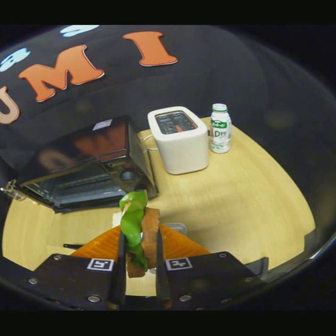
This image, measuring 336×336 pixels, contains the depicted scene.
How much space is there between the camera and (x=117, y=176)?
0.920 ft

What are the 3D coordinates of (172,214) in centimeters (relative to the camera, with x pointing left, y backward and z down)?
(-1.3, -35.5, 13.0)

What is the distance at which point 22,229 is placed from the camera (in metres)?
0.319

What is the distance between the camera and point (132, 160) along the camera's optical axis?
0.261m

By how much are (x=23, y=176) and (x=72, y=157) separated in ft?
0.596

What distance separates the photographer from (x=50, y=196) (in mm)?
360

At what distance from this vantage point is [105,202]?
15.19 inches

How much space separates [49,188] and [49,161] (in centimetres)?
15.5

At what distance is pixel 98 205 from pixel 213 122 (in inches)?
17.55

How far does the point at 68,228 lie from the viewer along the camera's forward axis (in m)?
0.333

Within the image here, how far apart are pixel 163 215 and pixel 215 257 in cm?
29.1

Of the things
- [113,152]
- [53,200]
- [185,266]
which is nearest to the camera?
[185,266]

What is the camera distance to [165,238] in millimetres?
114

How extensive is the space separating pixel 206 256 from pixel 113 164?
0.230 m

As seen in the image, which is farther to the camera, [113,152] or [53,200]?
[53,200]

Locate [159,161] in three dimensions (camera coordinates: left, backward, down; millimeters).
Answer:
(27, -477, -23)

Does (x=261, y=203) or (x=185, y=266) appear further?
(x=261, y=203)

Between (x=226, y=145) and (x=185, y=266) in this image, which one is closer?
(x=185, y=266)

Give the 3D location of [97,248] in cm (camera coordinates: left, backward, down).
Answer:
(4.9, -8.7, 7.0)

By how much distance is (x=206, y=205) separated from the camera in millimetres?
364

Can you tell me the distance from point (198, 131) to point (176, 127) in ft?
0.198

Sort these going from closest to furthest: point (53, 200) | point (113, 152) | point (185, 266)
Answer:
point (185, 266)
point (113, 152)
point (53, 200)

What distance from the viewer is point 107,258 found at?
0.249 feet
